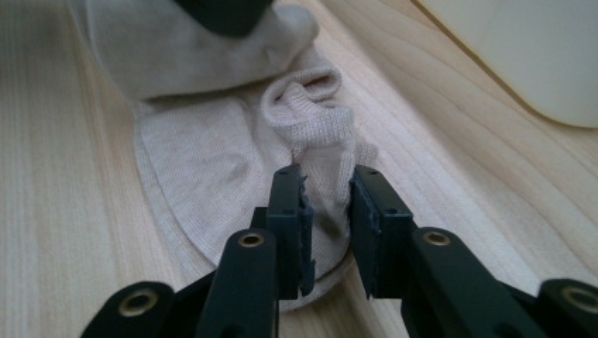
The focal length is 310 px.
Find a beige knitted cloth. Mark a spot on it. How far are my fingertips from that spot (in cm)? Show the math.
Where the fingertips would meet: pixel (322, 186), depth ≈ 11.2 cm
Beige knitted cloth: pixel (219, 137), depth ≈ 11.8 cm
Forward = object depth - fingertip depth = 11.8 - 11.2 = 0.6 cm
Right of the fingertips ≈ -3.9 cm
Down from the fingertips ≈ -1.9 cm
Distance = √(forward² + right² + down²) = √(0.6² + (-3.9)² + (-1.9)²) = 4.4 cm
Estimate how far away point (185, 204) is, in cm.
10.5
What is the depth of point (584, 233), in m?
0.105
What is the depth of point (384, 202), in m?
0.072
